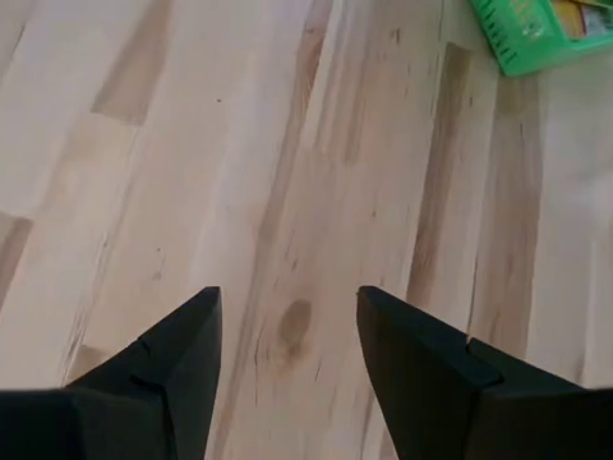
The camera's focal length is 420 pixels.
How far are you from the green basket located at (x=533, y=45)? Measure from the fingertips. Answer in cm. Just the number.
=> 27.1
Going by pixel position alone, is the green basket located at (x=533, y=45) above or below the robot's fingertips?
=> above
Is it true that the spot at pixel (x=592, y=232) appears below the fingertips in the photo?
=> no
